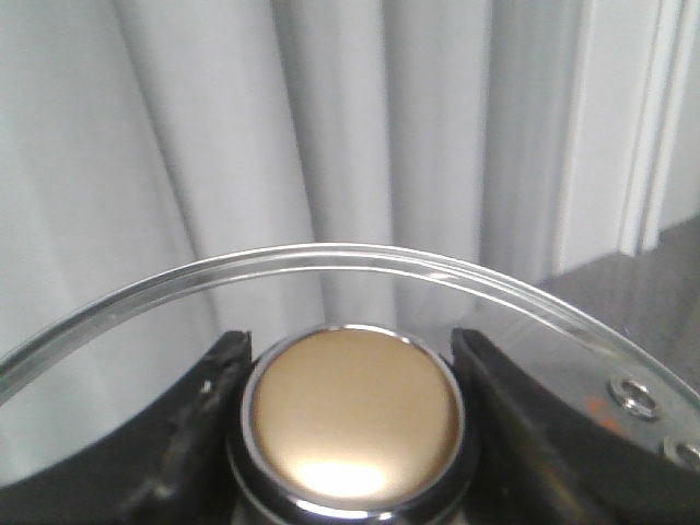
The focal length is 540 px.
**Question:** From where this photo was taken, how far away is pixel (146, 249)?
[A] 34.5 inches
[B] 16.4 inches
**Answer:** [B] 16.4 inches

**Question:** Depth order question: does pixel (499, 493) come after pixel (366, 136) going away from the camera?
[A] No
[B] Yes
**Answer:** [A] No

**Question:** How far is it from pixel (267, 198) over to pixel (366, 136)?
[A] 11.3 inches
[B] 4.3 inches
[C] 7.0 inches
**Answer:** [B] 4.3 inches

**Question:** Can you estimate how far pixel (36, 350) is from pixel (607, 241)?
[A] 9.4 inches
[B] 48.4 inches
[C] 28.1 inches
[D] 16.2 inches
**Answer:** [C] 28.1 inches

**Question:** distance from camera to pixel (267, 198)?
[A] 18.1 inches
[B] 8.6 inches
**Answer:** [A] 18.1 inches

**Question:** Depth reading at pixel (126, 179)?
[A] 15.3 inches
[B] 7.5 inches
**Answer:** [A] 15.3 inches

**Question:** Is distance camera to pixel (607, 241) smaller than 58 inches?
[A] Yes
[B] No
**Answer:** [A] Yes

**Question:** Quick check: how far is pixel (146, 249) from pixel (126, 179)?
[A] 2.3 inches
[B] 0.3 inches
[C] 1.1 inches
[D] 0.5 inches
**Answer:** [A] 2.3 inches

